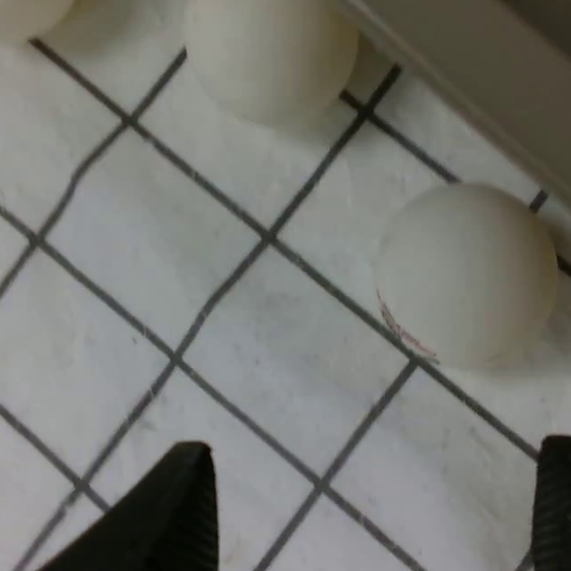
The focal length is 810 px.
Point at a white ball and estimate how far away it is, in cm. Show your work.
Pixel: (464, 264)
Endpoints: (380, 251), (554, 299)
Size in the image = √((554 - 380)² + (299 - 251)²) = 180 px
True size ≈ 3.9 cm
Depth = focal length × true size / size in the image = 810 × 3.9 / 180 = 17.6 cm
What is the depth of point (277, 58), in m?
0.182
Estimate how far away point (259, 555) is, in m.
0.200
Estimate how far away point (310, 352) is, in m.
0.204
